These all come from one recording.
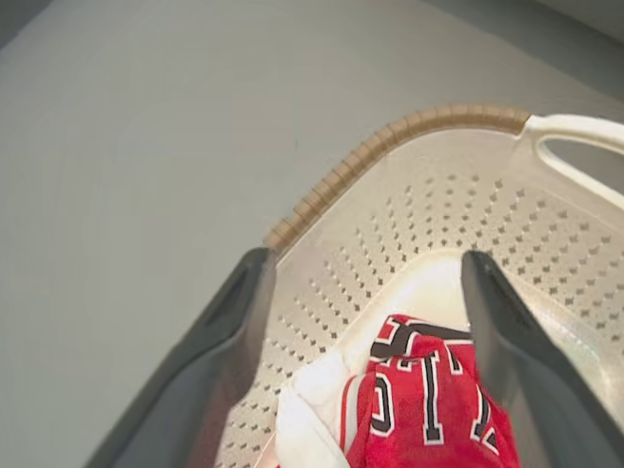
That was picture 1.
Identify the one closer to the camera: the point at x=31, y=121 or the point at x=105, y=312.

point at x=105, y=312

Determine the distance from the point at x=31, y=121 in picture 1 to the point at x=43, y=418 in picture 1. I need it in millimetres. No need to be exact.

286

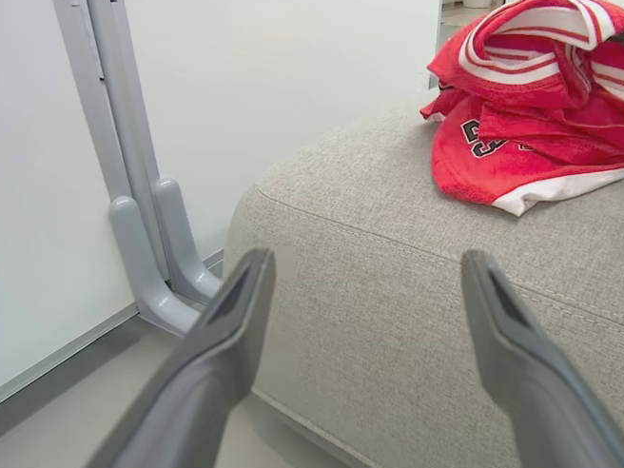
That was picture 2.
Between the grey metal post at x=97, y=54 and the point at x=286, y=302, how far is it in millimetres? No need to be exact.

386

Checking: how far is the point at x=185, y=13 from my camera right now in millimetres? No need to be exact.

627

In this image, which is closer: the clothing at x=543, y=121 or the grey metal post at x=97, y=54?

clothing

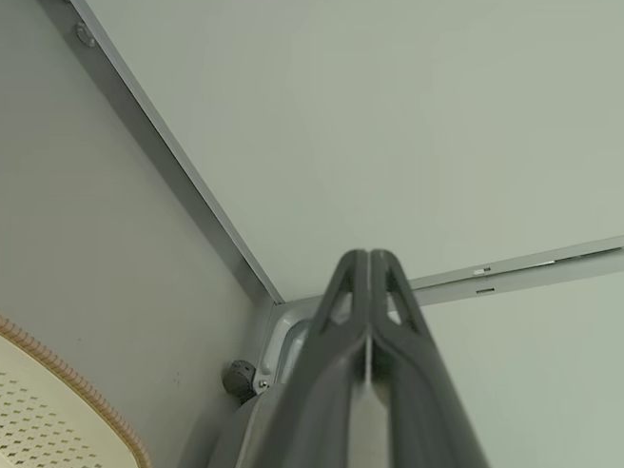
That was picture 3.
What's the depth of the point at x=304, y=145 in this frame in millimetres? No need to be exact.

728

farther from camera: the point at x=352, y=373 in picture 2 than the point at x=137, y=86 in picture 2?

No

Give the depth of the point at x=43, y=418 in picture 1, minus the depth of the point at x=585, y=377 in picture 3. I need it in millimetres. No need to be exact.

-620

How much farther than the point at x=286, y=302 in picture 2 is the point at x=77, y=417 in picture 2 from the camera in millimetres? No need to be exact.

210

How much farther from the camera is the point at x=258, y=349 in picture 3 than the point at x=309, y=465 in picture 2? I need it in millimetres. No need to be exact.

445

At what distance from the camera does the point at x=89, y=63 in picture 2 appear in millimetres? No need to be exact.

551

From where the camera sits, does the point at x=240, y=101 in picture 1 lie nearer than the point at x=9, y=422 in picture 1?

No

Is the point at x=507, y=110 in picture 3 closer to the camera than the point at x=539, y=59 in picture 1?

No

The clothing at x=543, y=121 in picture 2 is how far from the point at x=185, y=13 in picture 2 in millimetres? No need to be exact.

491

